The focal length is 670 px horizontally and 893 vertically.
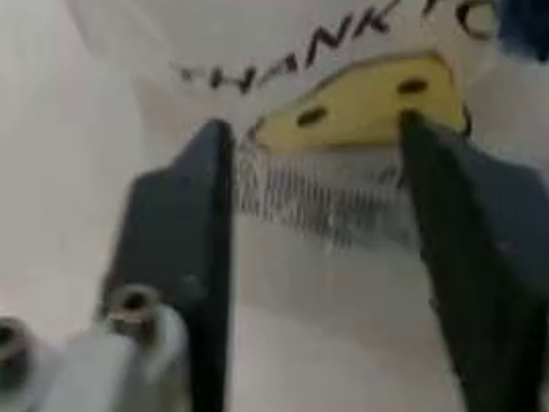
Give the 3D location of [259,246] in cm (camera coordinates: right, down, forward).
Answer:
(-1.4, 2.5, 55.5)

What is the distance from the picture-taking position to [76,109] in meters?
0.63

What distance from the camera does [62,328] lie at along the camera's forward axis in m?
0.77

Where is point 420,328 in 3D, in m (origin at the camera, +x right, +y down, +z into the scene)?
(0.114, 0.072, 0.533)

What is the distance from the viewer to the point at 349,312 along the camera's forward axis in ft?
1.82

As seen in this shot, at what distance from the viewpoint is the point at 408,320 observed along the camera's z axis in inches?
20.94

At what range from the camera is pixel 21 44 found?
633 mm

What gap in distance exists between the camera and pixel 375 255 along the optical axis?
50.9 cm

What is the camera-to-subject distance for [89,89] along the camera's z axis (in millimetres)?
614

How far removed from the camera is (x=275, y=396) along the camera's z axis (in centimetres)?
64.8

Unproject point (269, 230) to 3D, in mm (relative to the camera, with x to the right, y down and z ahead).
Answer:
(-5, 14, 540)

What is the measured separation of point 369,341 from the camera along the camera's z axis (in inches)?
22.35
